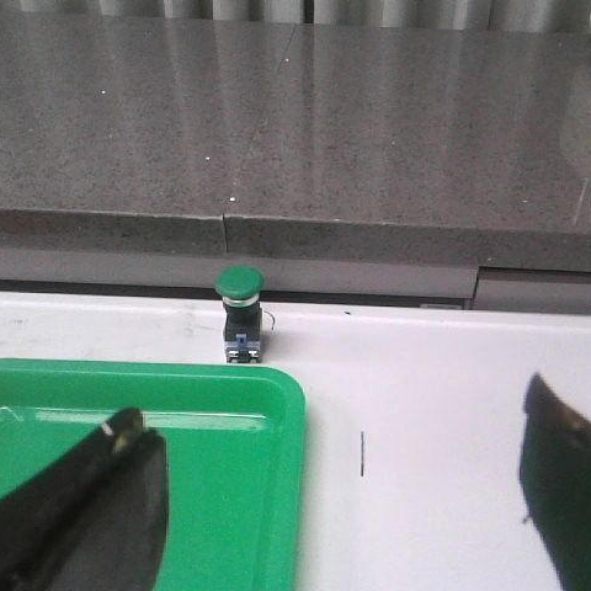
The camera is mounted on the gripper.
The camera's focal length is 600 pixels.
Q: Check whether the green cap lies right of the TCP.
A: No
Q: From the tips of the fingers, how far forward along the approach axis is the green cap? Report lengths in centimeters. Round it.
A: 35cm
